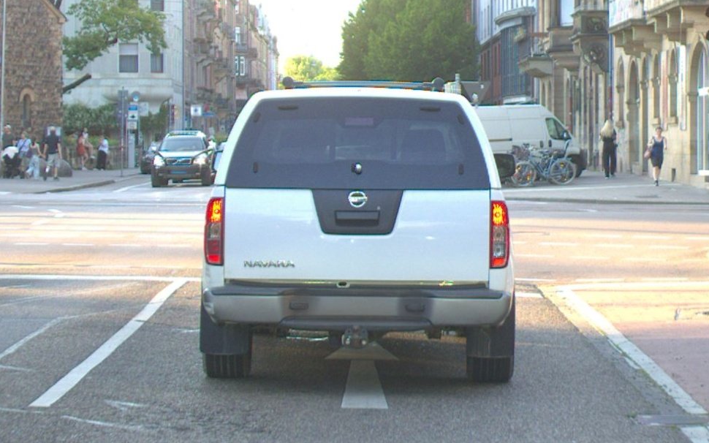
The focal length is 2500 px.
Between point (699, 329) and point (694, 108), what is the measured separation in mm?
50737

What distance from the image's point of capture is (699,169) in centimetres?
6705

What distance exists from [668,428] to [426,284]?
1.75 meters

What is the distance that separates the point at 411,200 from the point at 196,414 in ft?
5.63

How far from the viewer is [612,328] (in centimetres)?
1931

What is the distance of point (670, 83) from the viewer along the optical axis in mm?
73458

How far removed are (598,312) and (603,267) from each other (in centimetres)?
564

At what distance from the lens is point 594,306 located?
70.2ft

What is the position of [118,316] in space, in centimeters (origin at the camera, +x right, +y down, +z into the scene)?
(-186, 74, 1983)

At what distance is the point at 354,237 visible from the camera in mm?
14051

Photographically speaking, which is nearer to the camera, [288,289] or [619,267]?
[288,289]

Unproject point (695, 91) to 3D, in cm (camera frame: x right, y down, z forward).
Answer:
(940, -355, 6882)

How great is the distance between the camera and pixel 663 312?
20.3 meters

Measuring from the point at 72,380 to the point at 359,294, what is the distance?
1.92 m

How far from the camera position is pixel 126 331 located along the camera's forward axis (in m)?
18.4

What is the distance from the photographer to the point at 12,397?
46.5 ft

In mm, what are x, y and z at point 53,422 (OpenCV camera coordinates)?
(-1529, 1015, 12815)

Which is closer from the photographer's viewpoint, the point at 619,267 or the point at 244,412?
the point at 244,412

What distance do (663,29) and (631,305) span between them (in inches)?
1960

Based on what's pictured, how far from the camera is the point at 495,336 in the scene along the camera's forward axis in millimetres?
14671
